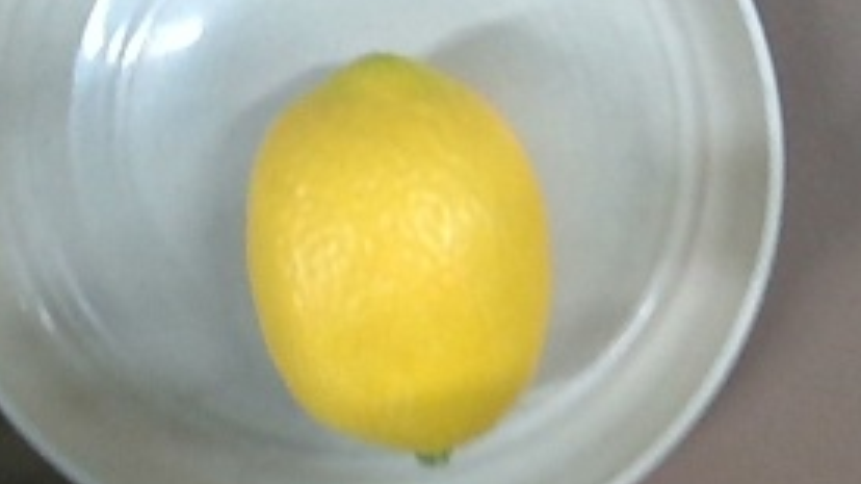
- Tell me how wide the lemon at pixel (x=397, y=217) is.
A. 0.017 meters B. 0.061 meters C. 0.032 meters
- B. 0.061 meters
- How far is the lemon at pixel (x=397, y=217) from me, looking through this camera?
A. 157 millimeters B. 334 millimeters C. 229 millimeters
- C. 229 millimeters
